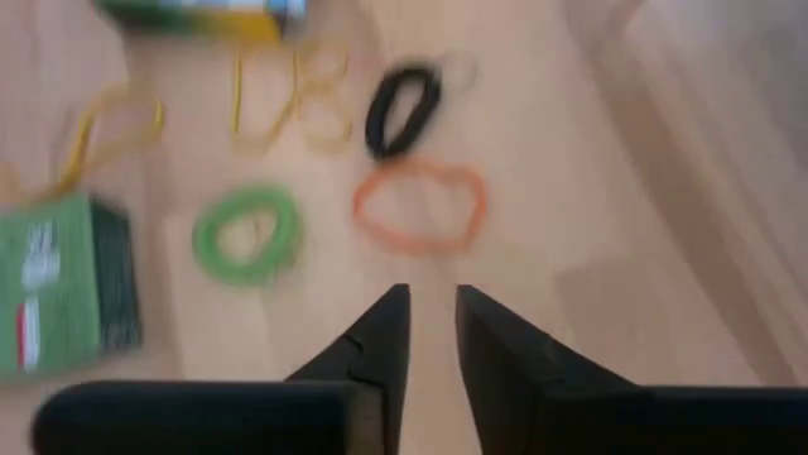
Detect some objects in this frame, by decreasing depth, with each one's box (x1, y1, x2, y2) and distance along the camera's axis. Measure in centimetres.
yellow rubber band: [231, 43, 352, 154]; 22.6 cm
black hair tie: [366, 66, 442, 161]; 21.7 cm
yellow rubber band: [3, 86, 164, 203]; 21.5 cm
orange rubber band: [352, 159, 487, 255]; 21.3 cm
green ring: [193, 186, 300, 286]; 19.8 cm
green box: [0, 193, 141, 382]; 17.0 cm

